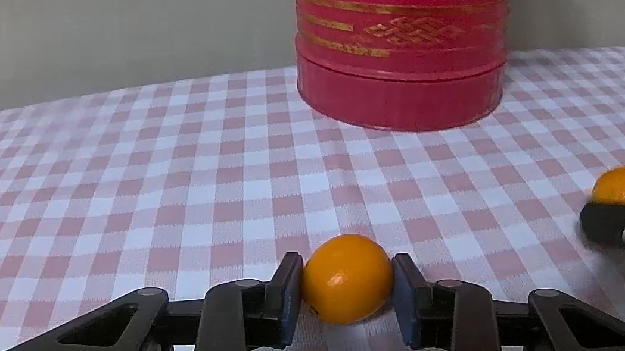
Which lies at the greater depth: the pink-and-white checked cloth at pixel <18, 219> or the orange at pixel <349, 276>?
Out of the pink-and-white checked cloth at pixel <18, 219> and the orange at pixel <349, 276>, the one further from the camera is the pink-and-white checked cloth.
